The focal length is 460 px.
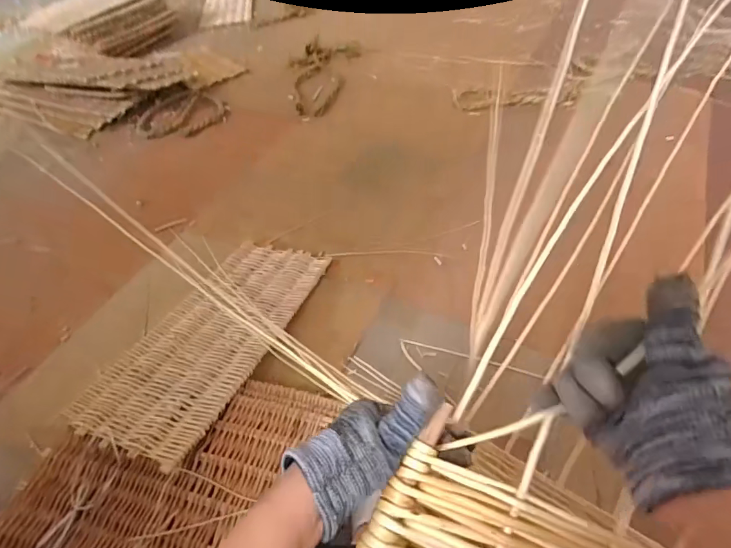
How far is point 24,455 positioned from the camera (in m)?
0.820

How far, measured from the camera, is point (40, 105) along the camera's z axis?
5.231 ft

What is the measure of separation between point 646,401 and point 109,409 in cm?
76.7

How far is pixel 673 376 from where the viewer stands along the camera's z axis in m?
0.239

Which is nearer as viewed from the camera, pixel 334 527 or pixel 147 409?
pixel 334 527

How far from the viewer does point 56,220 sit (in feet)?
4.125

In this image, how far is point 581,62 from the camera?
1480 mm

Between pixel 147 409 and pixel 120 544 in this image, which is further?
pixel 147 409

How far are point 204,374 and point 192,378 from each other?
2.1 cm

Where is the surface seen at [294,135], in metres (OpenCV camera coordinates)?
(-0.217, -0.426, 1.418)

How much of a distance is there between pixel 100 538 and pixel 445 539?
58.2 centimetres

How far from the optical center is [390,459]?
0.291 meters

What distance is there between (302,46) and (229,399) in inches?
56.23

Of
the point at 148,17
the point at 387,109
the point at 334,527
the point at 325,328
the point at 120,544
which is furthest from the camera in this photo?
the point at 148,17

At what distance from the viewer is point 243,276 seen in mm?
1021

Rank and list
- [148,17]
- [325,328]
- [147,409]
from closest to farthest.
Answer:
[147,409] < [325,328] < [148,17]

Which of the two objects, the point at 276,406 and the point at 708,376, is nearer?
the point at 708,376

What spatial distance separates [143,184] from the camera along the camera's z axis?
51.54 inches

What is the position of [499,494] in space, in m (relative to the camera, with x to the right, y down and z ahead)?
(0.086, 0.141, 0.295)

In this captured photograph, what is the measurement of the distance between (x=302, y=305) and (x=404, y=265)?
0.251 metres

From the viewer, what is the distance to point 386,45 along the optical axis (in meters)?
1.645

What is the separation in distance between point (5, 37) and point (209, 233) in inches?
66.51

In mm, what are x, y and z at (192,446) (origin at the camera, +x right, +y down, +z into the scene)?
(-262, 261, 696)
